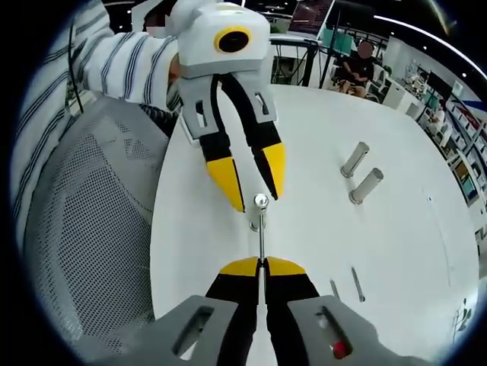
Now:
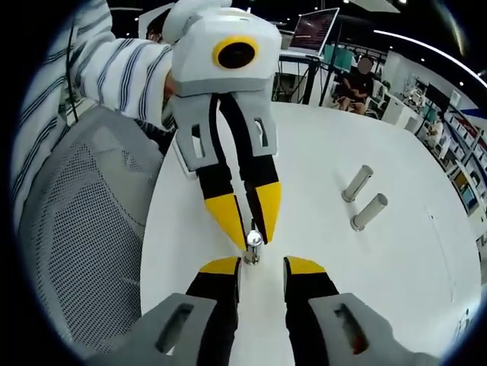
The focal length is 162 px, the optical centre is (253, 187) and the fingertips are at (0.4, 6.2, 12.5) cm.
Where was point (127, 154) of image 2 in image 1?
[129, 143]
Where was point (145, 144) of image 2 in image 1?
[151, 129]
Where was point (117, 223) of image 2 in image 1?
[125, 206]
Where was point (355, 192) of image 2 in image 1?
[353, 168]
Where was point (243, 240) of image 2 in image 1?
[240, 201]
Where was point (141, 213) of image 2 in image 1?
[148, 199]
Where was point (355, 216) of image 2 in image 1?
[353, 191]
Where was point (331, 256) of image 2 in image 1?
[330, 227]
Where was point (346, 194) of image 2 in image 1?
[344, 169]
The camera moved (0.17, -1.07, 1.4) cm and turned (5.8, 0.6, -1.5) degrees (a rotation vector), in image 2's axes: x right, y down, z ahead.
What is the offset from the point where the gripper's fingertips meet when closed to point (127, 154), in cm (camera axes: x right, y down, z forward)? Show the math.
Same point in image 1: (129, 143)
Lens distortion: too large to triangulate
Estimated depth ≈ 19.9 cm
Right of the camera ≈ -20.4 cm
Down from the camera ≈ -5.3 cm
Offset = (right, down, depth) - fingertips = (-20.4, -5.3, 19.9) - (0.4, 6.2, 12.5) = (-20.8, -11.5, 7.4) cm
If I closed now, would that point be between the fingertips? no
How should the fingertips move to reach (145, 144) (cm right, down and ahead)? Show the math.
Same point in image 1: (151, 129)
Lens distortion: too large to triangulate
Estimated depth ≈ 23.5 cm
Right of the camera ≈ -19.2 cm
Down from the camera ≈ -7.6 cm
Offset = (right, down, depth) - fingertips = (-19.2, -7.6, 23.5) - (0.4, 6.2, 12.5) = (-19.6, -13.8, 11.0) cm
If I closed now, would that point be between the fingertips? no
